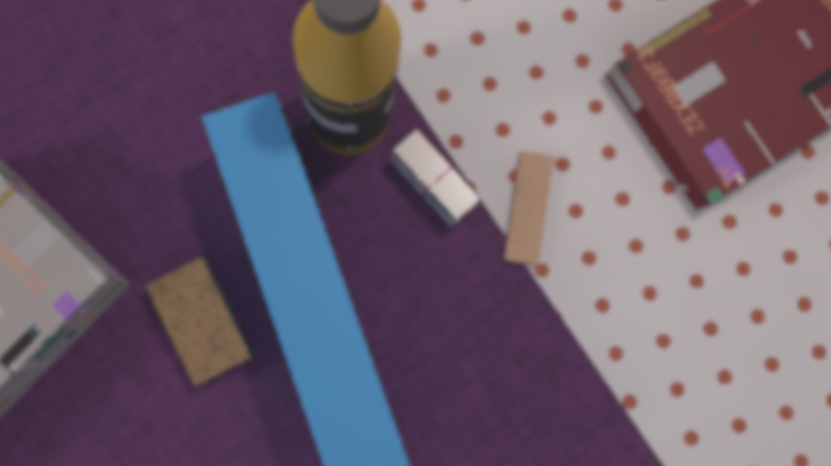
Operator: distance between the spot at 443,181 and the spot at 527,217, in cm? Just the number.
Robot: 6
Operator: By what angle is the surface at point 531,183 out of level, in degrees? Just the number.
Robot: 1
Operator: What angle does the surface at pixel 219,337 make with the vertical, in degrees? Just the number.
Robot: 90
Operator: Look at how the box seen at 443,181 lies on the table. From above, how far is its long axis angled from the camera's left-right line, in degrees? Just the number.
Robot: 48
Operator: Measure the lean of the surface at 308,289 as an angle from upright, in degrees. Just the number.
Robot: 90
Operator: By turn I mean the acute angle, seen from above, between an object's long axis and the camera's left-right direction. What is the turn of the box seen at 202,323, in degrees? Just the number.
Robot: 62
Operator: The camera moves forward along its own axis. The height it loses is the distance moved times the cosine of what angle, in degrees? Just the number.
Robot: 10
